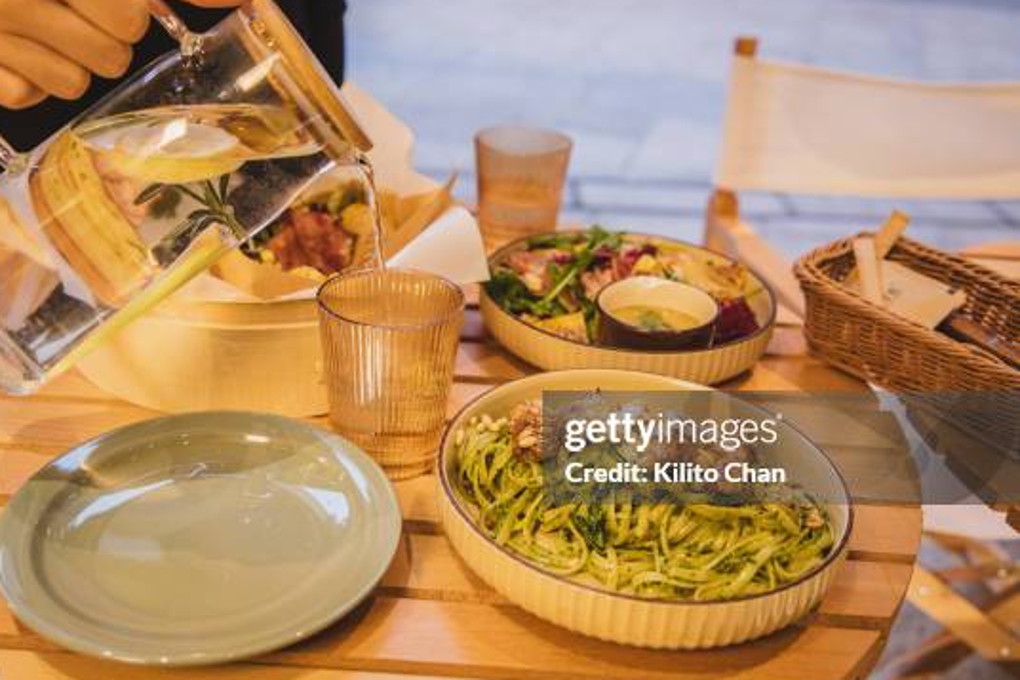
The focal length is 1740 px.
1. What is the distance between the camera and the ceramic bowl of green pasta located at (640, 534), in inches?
The depth is 34.3 inches.
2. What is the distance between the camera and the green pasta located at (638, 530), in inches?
The depth is 34.3 inches.
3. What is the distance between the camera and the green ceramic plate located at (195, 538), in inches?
The depth is 35.4 inches.
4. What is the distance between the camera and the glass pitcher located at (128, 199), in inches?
The depth is 34.5 inches.
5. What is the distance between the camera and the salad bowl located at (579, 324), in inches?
The depth is 44.0 inches.
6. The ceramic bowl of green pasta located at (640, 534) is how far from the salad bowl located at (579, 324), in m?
~0.266 meters
